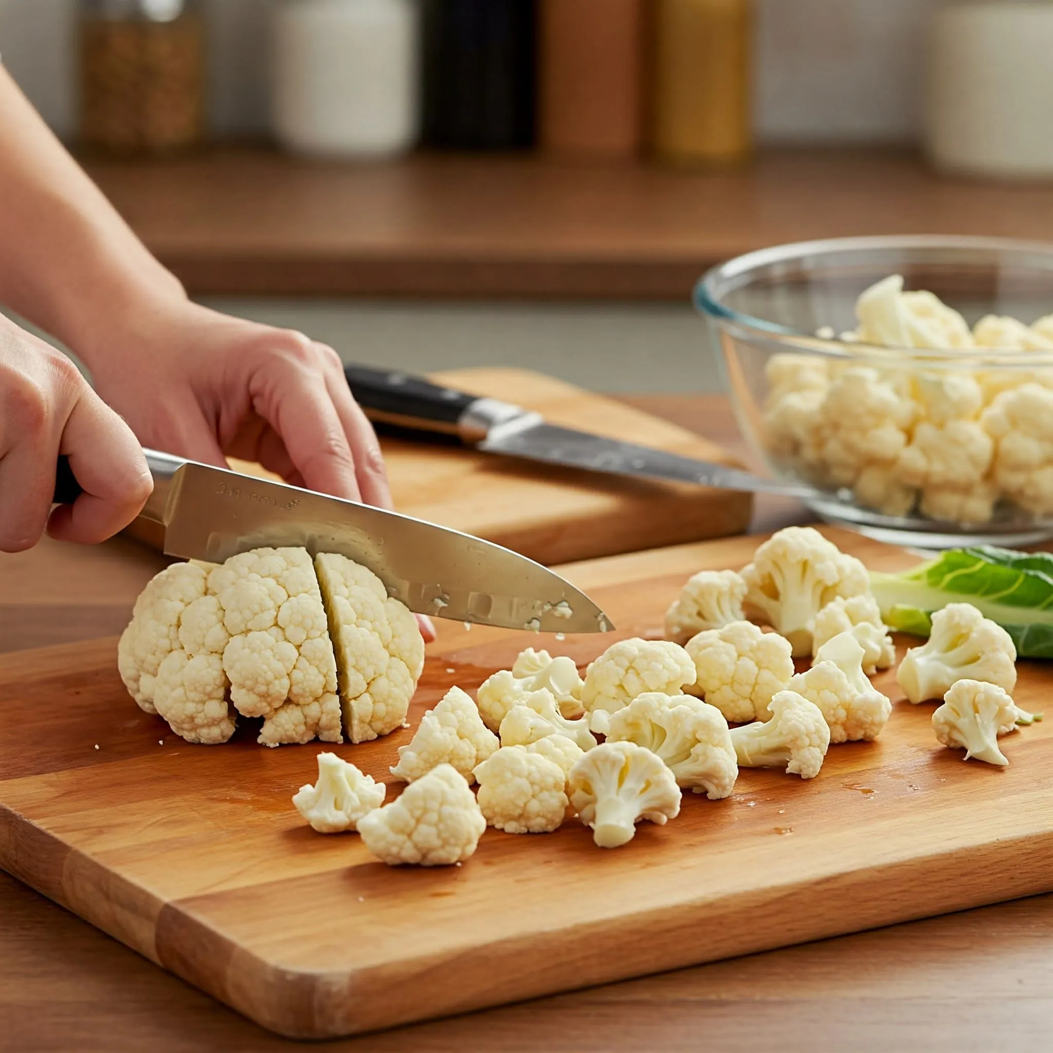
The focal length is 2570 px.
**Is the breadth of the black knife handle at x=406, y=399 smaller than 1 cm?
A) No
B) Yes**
A

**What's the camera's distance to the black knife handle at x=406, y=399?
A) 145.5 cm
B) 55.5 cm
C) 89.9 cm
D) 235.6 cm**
A

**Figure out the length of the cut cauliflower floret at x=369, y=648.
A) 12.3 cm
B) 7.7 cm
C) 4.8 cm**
B

